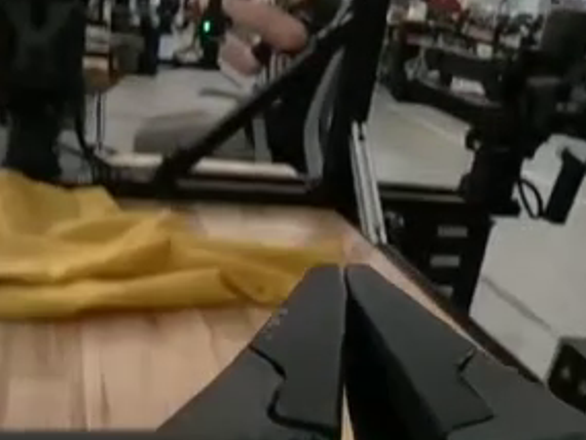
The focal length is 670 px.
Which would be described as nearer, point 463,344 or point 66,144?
point 463,344

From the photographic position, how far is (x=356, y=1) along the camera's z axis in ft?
2.465

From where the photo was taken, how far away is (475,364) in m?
0.072

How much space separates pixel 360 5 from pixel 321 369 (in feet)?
2.403

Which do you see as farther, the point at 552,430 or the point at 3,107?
the point at 3,107

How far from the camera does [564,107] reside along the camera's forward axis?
0.763 metres

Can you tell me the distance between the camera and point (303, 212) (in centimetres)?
80.5

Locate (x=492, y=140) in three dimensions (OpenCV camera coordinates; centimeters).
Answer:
(26.9, -10.7, 89.3)

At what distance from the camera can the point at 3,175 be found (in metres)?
0.620

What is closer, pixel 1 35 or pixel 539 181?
pixel 1 35

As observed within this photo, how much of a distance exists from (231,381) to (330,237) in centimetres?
67.5

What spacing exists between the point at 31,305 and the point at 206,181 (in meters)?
0.356

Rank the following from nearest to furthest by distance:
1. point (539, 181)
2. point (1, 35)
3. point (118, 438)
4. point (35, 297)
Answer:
point (118, 438) < point (35, 297) < point (1, 35) < point (539, 181)

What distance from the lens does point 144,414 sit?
1.323 ft

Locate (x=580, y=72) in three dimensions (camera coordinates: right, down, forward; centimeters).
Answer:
(34.6, -17.7, 78.9)

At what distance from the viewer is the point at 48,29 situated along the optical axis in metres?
0.646

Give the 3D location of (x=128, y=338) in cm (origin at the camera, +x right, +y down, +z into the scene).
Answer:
(-11.6, 8.3, 47.7)

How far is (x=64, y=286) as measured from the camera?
0.497m

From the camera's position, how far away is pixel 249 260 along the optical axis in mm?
576

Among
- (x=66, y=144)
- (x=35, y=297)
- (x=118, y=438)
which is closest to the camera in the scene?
(x=118, y=438)

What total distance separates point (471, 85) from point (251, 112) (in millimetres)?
412

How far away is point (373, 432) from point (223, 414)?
3.0cm

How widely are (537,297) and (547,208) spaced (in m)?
2.156
